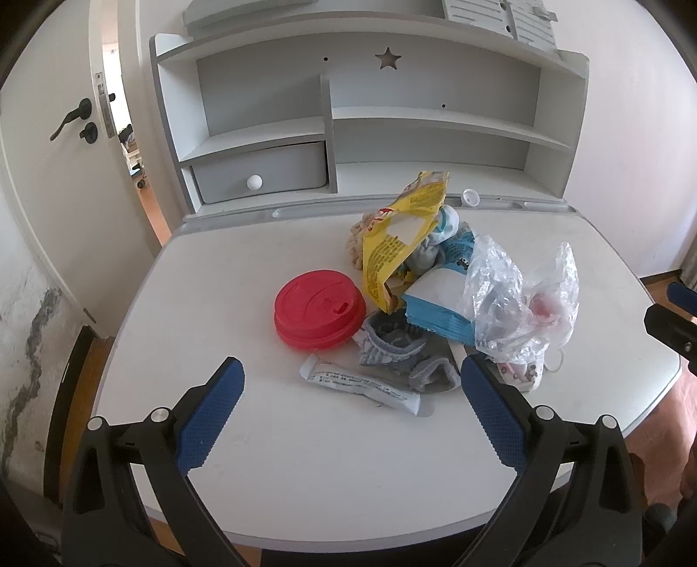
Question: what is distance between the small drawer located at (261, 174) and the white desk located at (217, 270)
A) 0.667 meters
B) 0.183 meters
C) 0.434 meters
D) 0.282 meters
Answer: B

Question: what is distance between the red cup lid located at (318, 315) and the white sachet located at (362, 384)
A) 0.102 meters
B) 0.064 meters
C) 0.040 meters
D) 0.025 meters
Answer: B

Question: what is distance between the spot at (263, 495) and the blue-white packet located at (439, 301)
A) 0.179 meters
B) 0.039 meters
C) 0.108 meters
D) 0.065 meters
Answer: A

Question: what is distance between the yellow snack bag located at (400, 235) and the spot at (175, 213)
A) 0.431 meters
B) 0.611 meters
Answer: B

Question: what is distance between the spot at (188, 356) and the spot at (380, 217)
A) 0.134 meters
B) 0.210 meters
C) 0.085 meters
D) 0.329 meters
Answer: B

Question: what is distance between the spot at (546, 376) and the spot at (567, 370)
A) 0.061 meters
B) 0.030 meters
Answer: B

